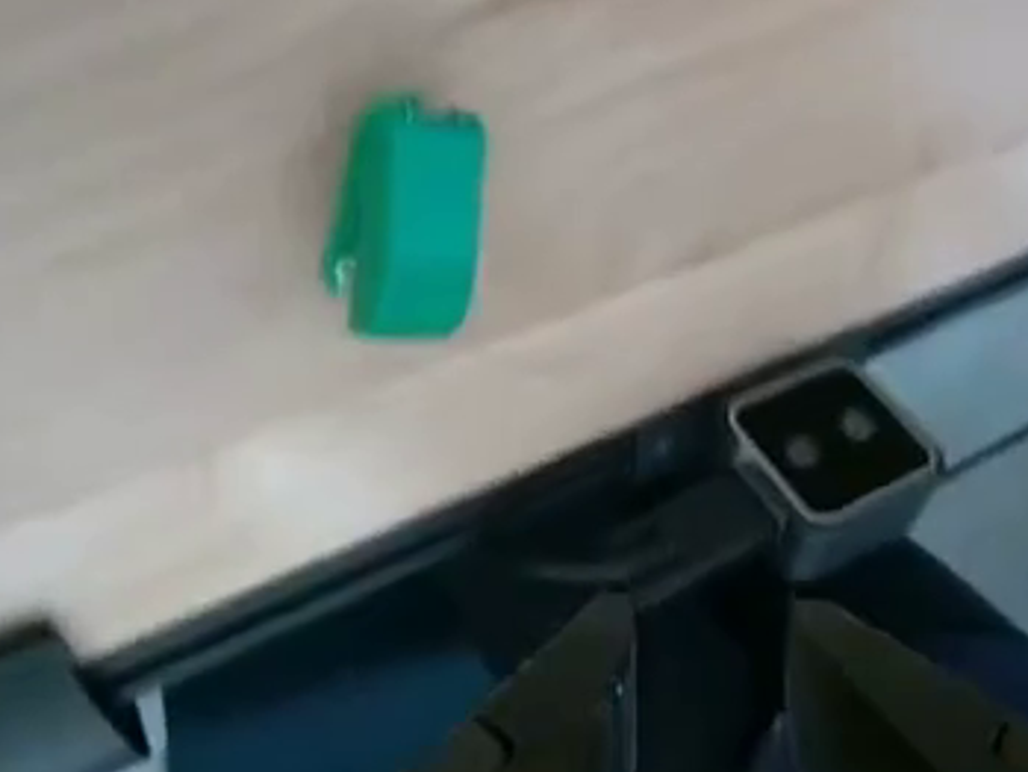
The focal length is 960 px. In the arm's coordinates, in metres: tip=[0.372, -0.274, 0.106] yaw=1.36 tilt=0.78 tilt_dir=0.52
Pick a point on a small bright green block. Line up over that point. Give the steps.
Small bright green block: at (407, 231)
Going straight down, the gripper lands at: (388, 239)
Gap right in the image ~ 0.004 m
Gap up in the image ~ 0.001 m
Image right, in the arm's axes = (cos(yaw), sin(yaw)) = (cos(1.36), sin(1.36)) = (0.209, 0.978)
Image up, in the arm's axes = (-sin(yaw), cos(yaw)) = (-0.978, 0.209)
Move = gap right * image right + gap up * image up = 0.004 * (0.209, 0.978) + 0.001 * (-0.978, 0.209) = (0.000, 0.004) m
New position = tip + move = (0.372, -0.274) + (0.000, 0.004) = (0.372, -0.270) m
Length of the move = sqrt(0.000**2 + 0.004**2) = 0.004 m
Lined up already (within 0.02 m)? 0.004 < 0.02, so yes
